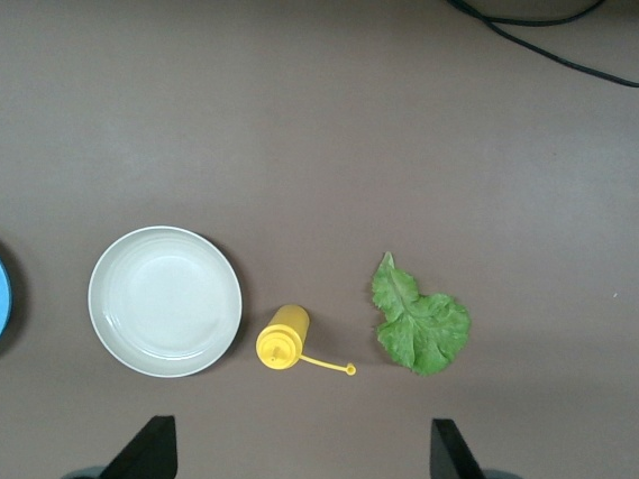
In the camera image, which side of the yellow squeeze bottle is the hand on: right or left?
Options: right | left
right
Say left or right: where is the gripper relative to the leaf in the picture?
Options: left | right
left
